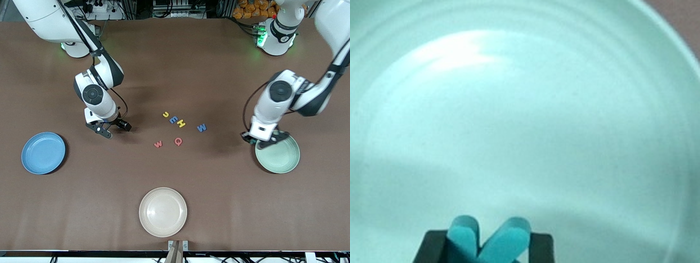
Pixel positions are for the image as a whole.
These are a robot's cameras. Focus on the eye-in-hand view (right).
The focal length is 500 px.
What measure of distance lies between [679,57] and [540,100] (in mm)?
61

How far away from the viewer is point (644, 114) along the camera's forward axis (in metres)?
0.22

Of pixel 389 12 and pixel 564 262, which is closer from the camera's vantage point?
pixel 389 12

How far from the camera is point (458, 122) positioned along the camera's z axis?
22.2cm

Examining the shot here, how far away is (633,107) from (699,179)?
0.132 ft

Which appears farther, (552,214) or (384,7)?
(552,214)

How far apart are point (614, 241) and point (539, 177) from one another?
0.04m

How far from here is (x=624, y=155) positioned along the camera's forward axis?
0.728 ft

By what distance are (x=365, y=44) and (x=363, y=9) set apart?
0.053ft

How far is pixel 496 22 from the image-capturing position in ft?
0.70

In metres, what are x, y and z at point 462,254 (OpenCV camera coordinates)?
(-0.019, 0.036, 0.153)

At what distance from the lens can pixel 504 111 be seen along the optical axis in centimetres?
22.1

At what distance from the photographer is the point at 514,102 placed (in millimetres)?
220

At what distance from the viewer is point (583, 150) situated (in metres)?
0.22

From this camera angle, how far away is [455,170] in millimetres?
225

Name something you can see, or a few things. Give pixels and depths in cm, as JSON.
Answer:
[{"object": "round mint-green plate", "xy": [489, 96], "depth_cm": 22.0}]

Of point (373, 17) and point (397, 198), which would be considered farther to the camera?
point (397, 198)

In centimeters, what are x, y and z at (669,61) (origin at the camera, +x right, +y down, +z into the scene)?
(5.8, -2.8, 20.0)
